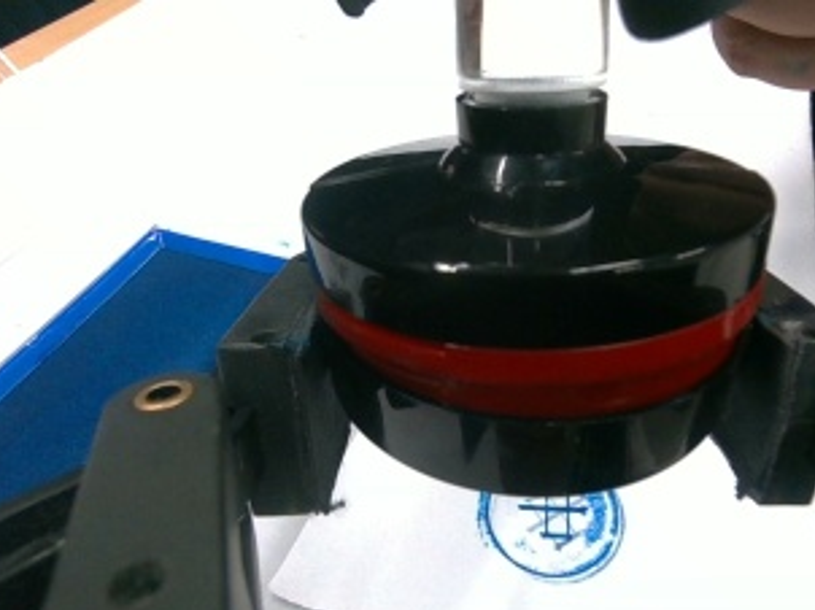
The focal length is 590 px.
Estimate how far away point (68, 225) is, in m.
0.280
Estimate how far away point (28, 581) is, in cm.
6.1
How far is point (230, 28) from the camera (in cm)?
43.0
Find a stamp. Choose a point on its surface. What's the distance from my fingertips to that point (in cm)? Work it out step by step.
Where the fingertips would meet: pixel (512, 298), depth ≈ 10.8 cm
Stamp: pixel (554, 533), depth ≈ 17.2 cm
Forward = object depth - fingertip depth = 17.2 - 10.8 = 6.4 cm
Right of the fingertips ≈ 1.5 cm
Down from the fingertips ≈ 6.6 cm
Straight-line distance = √(forward² + right² + down²) = √(6.4² + 1.5² + 6.6²) = 9.3 cm
